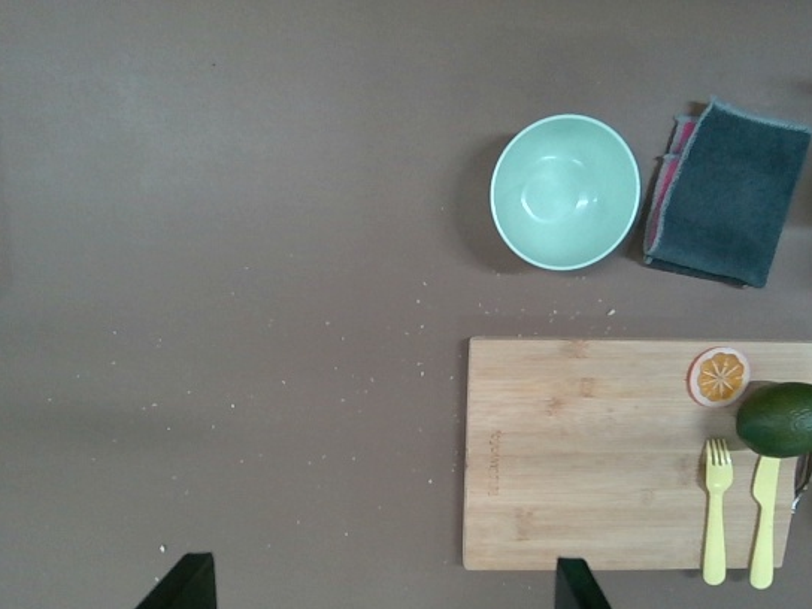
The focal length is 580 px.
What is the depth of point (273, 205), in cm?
50.8
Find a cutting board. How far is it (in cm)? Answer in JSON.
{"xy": [585, 432], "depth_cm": 54.6}
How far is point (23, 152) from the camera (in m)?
0.495
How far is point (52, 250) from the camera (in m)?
0.515
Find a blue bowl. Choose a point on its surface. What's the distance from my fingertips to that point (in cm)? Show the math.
Where the fingertips would meet: at (390, 570), depth ≈ 16.4 cm
Blue bowl: at (566, 179), depth ≈ 49.0 cm
Forward = object depth − fingertip depth = 49.0 − 16.4 = 32.6 cm
Right of the fingertips ≈ 12.8 cm
Down from the fingertips ≈ -21.3 cm
Straight-line distance = √(forward² + right² + down²) = √(32.6² + 12.8² + (-21.3)²) = 41.0 cm
